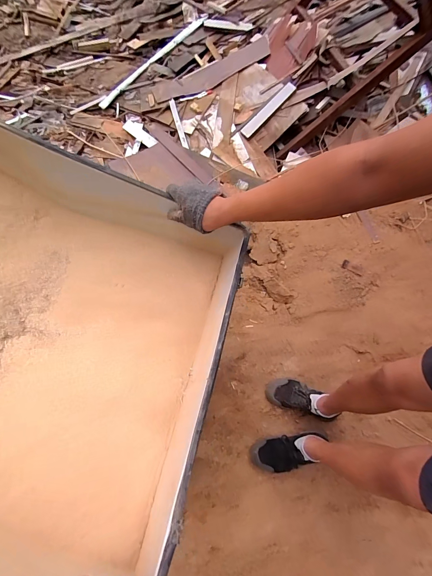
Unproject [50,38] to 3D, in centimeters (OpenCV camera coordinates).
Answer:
(-114.2, -172.1, 196.1)

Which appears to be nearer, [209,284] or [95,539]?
[95,539]

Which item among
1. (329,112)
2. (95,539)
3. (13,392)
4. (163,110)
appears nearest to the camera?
(95,539)

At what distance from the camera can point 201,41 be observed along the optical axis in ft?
5.926

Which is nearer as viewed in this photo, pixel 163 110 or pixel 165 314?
pixel 165 314

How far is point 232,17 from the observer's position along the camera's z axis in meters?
1.911

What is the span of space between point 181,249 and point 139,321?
191 millimetres

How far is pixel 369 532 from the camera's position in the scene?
0.919 meters

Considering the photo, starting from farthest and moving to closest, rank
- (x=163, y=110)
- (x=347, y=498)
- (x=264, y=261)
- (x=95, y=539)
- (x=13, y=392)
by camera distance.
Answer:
(x=163, y=110) → (x=264, y=261) → (x=347, y=498) → (x=13, y=392) → (x=95, y=539)

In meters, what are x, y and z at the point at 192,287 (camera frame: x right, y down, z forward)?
(-0.055, 0.000, 0.669)

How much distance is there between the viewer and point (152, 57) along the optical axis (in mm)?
1738

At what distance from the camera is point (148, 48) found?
70.17 inches

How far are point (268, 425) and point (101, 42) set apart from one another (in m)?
2.418

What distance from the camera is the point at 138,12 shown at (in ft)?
6.328

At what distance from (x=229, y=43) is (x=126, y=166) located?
1110mm

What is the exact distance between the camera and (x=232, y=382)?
3.495ft

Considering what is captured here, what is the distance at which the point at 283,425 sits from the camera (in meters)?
1.035

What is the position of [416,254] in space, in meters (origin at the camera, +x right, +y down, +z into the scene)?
(0.905, -0.148, 1.338)

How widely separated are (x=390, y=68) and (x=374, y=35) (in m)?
0.587

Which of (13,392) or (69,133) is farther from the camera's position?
(69,133)

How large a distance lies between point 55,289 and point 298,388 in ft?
2.836

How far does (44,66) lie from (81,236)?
1.851m

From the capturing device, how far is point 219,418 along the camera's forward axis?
40.03 inches
